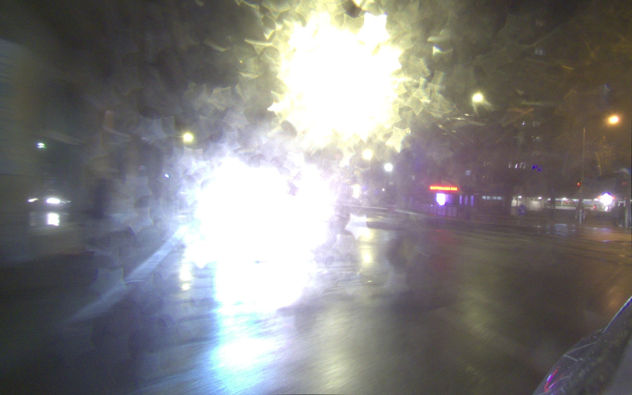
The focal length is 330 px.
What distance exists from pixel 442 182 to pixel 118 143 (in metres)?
54.9

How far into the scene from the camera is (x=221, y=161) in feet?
115

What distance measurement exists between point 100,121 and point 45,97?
305 centimetres

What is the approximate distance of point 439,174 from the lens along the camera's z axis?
5770cm

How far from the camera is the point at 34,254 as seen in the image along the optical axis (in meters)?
6.36

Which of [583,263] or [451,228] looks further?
[451,228]

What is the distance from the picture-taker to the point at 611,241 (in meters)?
11.8

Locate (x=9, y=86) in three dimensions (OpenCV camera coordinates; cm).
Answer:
(-517, -177, 559)

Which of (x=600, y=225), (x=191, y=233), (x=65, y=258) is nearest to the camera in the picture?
(x=65, y=258)

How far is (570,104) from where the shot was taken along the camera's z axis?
120ft

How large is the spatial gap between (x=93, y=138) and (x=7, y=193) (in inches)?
148

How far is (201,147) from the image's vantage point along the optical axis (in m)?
34.1

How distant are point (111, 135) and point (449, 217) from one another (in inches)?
852

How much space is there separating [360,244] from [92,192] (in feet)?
23.2

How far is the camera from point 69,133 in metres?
8.17

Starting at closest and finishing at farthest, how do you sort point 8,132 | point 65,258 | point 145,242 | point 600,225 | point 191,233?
point 8,132
point 65,258
point 145,242
point 191,233
point 600,225

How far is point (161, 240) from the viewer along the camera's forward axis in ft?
32.3

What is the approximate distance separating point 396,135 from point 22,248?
231ft

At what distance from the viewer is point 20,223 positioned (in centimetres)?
591

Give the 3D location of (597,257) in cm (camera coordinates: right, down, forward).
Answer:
(722, 155, 826)

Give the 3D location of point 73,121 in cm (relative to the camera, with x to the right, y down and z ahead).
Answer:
(-629, -183, 865)

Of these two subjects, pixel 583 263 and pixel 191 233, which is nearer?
pixel 583 263

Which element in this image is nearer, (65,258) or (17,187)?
(17,187)
